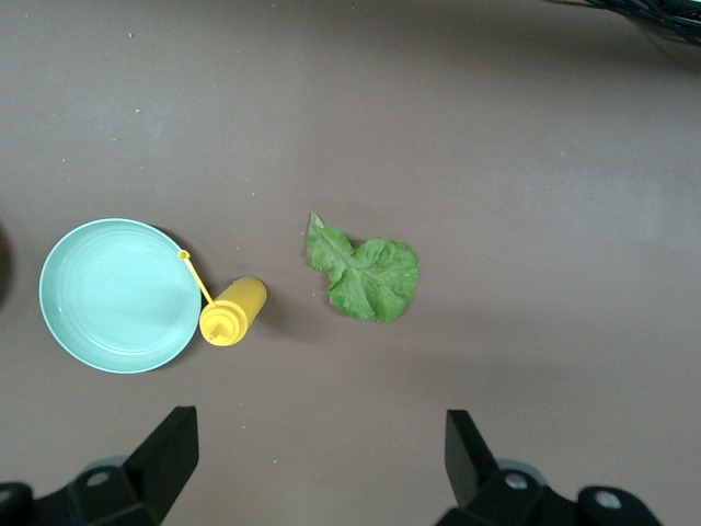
Is it true that advancing the gripper 5 in would make its fingertips overshoot the yellow squeeze bottle seen at [227, 317]? True or false?
false
Quick question: if the gripper goes left, does it move toward the green lettuce leaf seen at [374, 276]? True or false?
false
To be centred horizontally in the shot, must the yellow squeeze bottle seen at [227, 317] move to the right or to the left?
right
